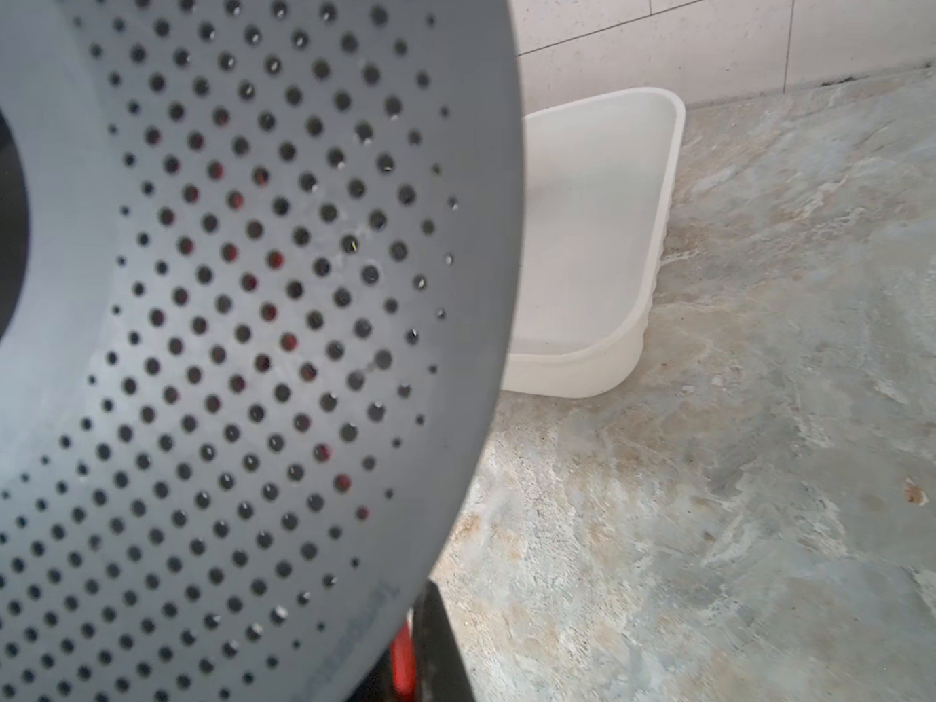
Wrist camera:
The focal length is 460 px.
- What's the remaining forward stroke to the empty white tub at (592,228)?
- The empty white tub at (592,228) is 0.325 m ahead.
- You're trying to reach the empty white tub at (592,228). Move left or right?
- Right.
